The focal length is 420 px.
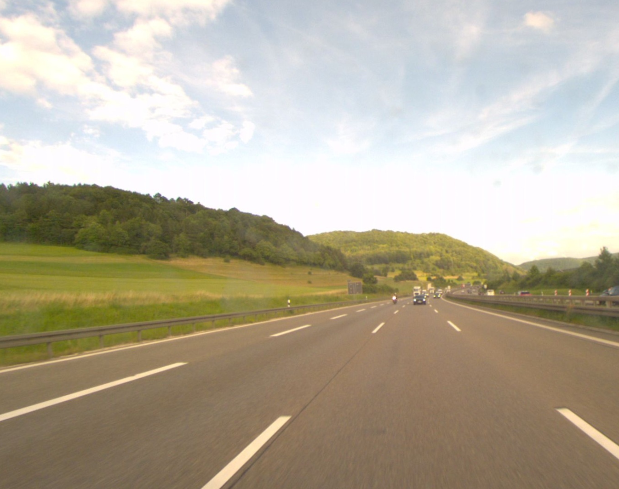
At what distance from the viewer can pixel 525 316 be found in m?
22.0

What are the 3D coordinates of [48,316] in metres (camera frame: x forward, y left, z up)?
(23.38, 12.07, -3.71)

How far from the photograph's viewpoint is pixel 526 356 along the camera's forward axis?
9011 millimetres

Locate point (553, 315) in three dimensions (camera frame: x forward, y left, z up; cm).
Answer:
(1834, -1204, -338)

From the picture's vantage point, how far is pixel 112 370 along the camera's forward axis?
11.2 metres

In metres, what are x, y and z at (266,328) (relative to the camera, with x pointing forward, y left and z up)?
(22.27, 1.99, -4.38)

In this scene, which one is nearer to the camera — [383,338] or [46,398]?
[46,398]

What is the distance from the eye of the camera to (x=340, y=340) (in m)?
15.4

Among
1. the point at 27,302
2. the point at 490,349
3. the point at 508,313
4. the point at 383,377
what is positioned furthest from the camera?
the point at 27,302

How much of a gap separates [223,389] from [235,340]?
9.31m

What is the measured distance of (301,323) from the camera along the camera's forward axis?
25317mm

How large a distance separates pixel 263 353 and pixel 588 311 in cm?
1262

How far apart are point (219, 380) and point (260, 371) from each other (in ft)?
3.58

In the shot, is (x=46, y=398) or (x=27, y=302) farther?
(x=27, y=302)

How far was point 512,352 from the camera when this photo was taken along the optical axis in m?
9.84

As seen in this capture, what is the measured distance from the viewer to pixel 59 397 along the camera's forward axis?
8.38 m

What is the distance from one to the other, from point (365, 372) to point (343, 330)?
1101cm

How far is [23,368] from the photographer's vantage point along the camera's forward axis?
1268cm

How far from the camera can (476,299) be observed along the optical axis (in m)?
48.3

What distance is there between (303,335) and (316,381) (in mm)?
9654

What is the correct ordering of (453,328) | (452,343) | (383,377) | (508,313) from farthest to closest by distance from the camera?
(508,313) → (453,328) → (452,343) → (383,377)

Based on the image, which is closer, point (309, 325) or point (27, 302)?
point (309, 325)

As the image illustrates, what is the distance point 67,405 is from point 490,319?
1980 centimetres
